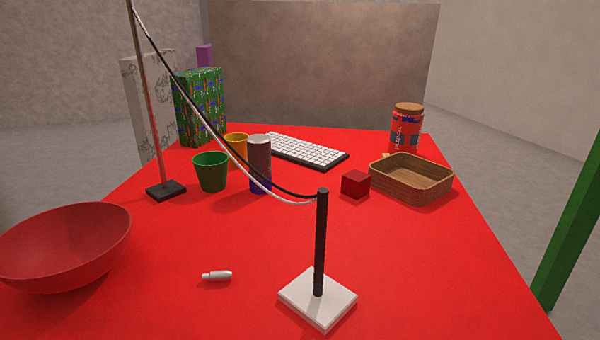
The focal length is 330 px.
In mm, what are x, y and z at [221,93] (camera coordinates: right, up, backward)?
(-253, 248, -1066)

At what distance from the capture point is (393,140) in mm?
929

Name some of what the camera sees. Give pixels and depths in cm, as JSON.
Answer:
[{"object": "jar", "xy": [405, 128], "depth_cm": 89.1}, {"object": "tray", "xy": [412, 176], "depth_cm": 85.3}, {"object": "keyboard", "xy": [305, 153], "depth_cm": 94.2}, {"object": "cup", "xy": [211, 173], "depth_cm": 73.7}]

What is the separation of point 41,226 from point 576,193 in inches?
66.48

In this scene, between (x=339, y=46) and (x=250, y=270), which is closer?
(x=250, y=270)

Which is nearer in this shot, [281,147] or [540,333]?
[540,333]

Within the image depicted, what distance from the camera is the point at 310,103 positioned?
53.92 inches

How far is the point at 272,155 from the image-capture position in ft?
3.143

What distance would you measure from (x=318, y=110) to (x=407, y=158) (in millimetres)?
582

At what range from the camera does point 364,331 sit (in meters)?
0.447

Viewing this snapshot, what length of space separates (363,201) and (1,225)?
7.816 feet

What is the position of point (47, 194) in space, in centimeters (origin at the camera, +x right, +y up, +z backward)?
(-181.7, -17.5, -236.7)

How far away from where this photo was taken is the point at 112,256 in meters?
0.489

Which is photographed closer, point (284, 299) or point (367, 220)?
point (284, 299)

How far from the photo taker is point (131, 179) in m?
0.821

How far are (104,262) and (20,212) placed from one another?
2.285m

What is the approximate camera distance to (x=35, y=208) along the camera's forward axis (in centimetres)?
220.3

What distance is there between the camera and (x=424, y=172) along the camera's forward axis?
2.800 feet
